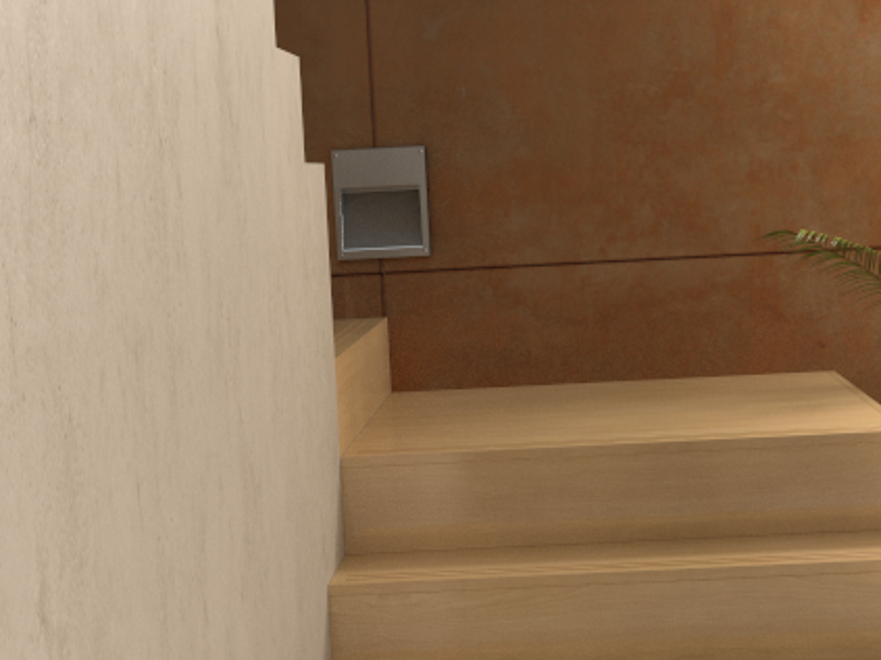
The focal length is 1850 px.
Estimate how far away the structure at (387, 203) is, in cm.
441.6
